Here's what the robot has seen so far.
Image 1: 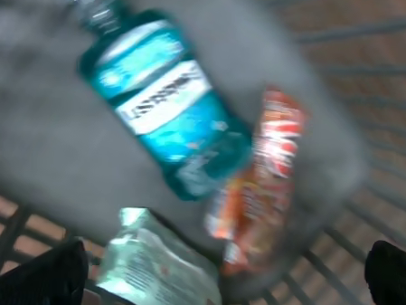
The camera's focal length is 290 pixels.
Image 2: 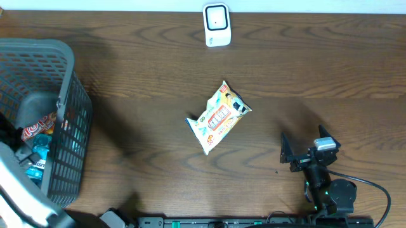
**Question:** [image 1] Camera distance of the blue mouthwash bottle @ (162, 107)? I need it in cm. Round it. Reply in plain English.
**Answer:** 21 cm or so.

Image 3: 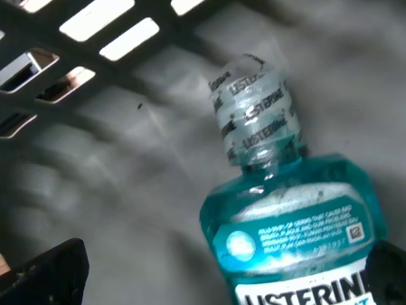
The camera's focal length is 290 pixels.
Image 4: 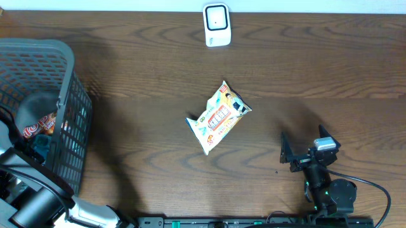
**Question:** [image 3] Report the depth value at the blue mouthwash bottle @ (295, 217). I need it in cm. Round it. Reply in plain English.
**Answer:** The camera is 10 cm from the blue mouthwash bottle @ (295, 217).

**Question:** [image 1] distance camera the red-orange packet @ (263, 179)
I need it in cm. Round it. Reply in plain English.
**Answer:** Close to 24 cm.

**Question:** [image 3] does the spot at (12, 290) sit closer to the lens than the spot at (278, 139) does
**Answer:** Yes.

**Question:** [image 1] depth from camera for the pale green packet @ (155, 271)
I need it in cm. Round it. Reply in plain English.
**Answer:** The camera is 22 cm from the pale green packet @ (155, 271).

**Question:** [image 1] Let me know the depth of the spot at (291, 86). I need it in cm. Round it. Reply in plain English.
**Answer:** Close to 27 cm.

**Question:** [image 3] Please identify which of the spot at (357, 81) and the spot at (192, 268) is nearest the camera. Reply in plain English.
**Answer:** That's the spot at (357, 81).

